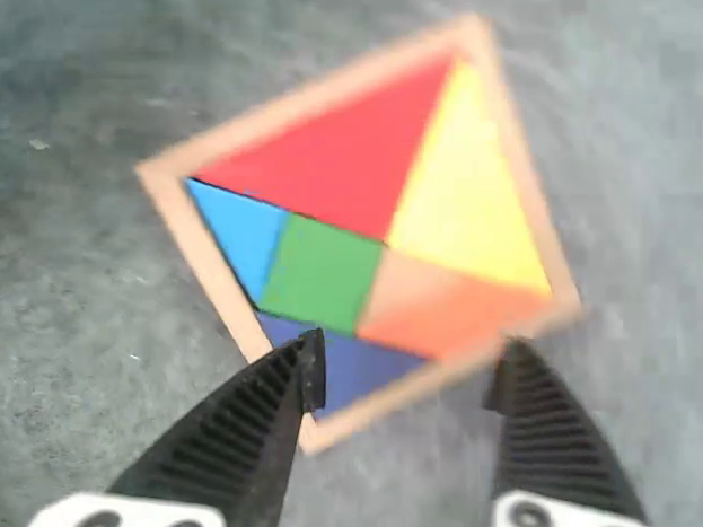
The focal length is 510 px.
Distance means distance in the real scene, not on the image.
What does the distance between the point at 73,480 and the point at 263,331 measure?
0.09 meters

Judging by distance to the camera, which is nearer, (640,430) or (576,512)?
(576,512)

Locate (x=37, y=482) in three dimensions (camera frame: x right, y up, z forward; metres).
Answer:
(-0.113, -0.079, 0.185)

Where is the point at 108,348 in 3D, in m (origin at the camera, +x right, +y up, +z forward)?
(-0.083, -0.029, 0.178)

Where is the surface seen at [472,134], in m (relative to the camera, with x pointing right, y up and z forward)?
(0.042, 0.045, 0.177)

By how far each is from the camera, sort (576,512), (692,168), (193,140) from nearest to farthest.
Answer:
(576,512) < (193,140) < (692,168)

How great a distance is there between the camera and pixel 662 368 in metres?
0.21

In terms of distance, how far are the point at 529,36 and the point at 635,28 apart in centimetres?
3.9

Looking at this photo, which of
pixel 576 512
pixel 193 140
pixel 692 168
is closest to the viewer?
pixel 576 512

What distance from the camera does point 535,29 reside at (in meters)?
0.17

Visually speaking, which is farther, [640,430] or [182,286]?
[640,430]

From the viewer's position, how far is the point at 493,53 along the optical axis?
0.17 meters

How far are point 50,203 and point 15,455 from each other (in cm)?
9.1

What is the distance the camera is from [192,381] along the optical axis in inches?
7.28

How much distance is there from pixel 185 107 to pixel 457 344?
0.12 meters

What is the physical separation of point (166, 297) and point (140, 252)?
0.02m

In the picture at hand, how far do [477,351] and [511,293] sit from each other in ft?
0.08

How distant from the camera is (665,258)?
7.90 inches

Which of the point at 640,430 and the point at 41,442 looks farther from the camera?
the point at 640,430

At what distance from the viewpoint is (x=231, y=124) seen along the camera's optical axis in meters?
0.17

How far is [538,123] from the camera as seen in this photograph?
18.1 cm

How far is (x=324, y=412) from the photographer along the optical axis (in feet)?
0.63

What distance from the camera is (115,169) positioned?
0.17 m
